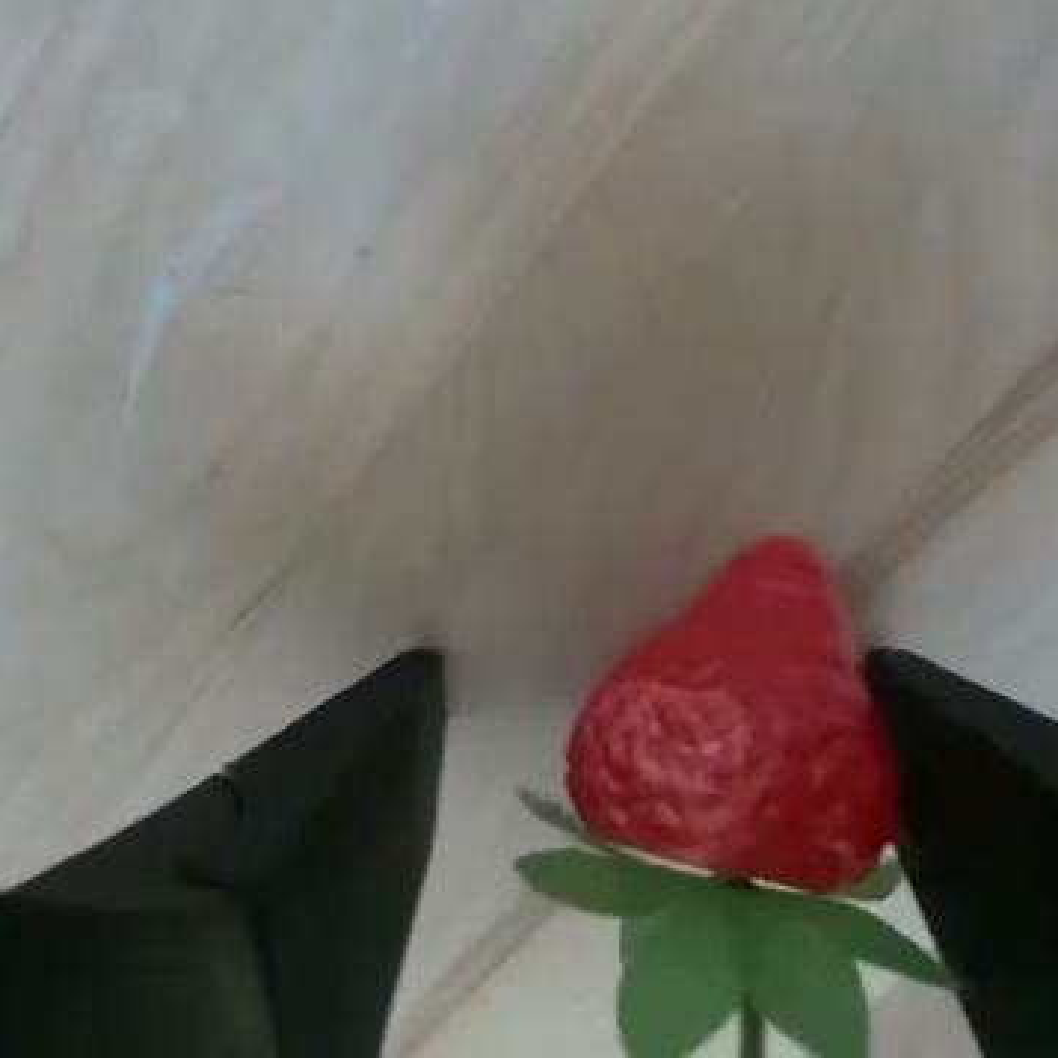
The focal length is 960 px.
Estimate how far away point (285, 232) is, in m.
0.09
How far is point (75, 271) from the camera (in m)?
0.09
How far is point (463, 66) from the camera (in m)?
0.09
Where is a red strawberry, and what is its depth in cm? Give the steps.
Pixel: (727, 751)
Opposite edges: (569, 794), (867, 692)
Apparent size = √((867 - 569)² + (794 - 692)²) = 315 px
Actual size ≈ 3.1 cm
Distance from the camera = focal length × actual size / apparent size = 960 × 3.1 / 315 = 9.4 cm
